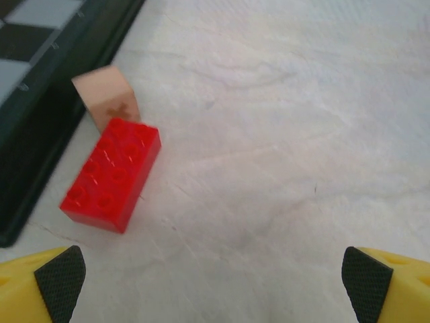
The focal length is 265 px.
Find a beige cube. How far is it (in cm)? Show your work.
Location: (104, 94)
Opposite edges: (88, 109), (131, 87)
Apparent span = √((131 - 88)² + (109 - 87)²) = 48 px
Real span ≈ 2.9 cm
Depth = focal length · real span / apparent span = 265 · 2.9 / 48 = 16.0 cm
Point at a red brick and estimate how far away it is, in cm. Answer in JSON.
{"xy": [111, 175], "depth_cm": 14.3}
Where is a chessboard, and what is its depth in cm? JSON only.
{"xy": [40, 81], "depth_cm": 15.2}
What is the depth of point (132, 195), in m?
0.145
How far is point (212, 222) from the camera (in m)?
0.152
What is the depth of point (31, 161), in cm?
14.8
